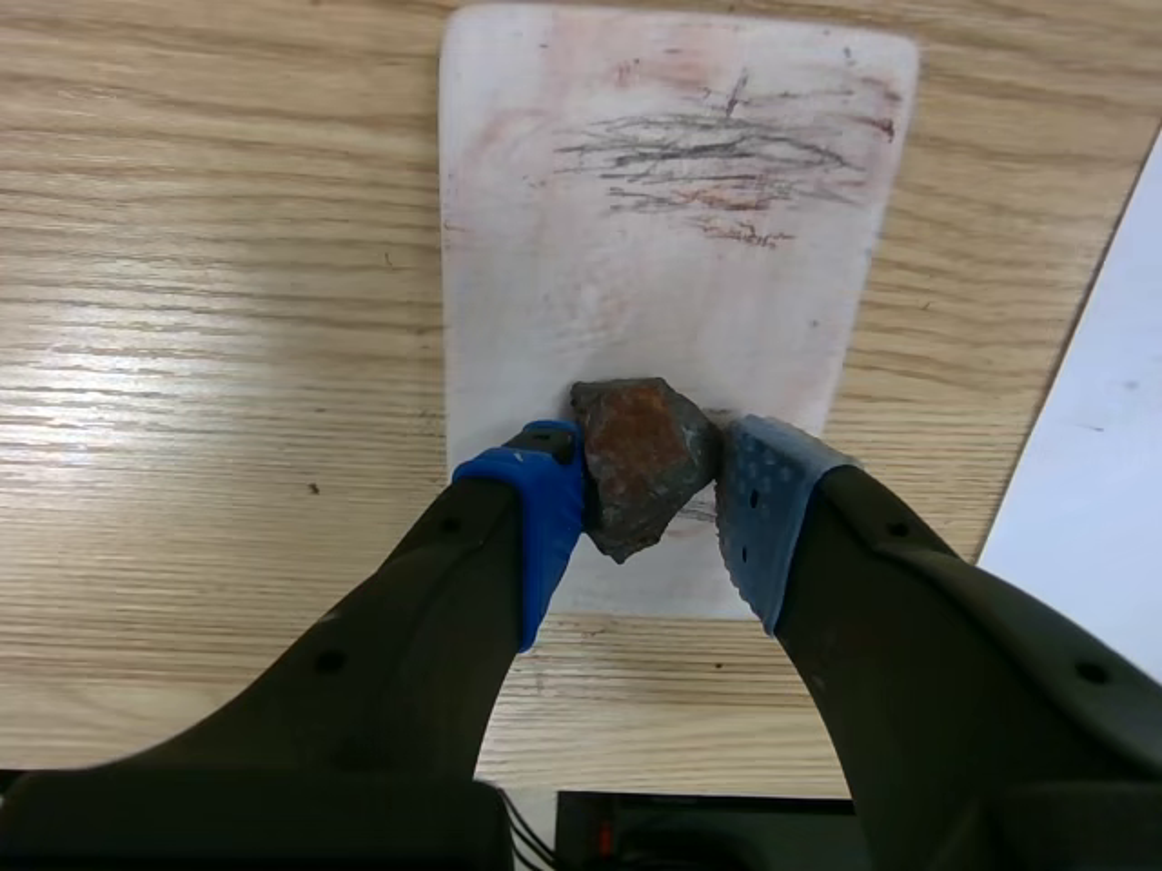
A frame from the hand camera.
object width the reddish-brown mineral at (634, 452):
24mm
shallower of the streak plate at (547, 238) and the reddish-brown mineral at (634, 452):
the streak plate
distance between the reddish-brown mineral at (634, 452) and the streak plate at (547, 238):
42mm
